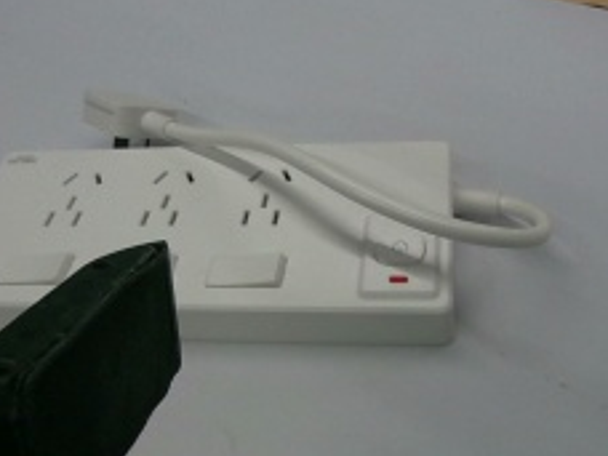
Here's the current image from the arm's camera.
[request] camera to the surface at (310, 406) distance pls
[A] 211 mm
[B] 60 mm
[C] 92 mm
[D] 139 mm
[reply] [A]
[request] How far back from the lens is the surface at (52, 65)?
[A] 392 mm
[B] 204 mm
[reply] [A]
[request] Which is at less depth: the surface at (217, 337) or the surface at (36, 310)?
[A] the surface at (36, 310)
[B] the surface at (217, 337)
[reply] [A]
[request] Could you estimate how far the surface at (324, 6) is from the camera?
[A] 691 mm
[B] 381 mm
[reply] [B]
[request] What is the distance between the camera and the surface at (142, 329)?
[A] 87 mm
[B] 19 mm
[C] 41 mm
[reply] [A]
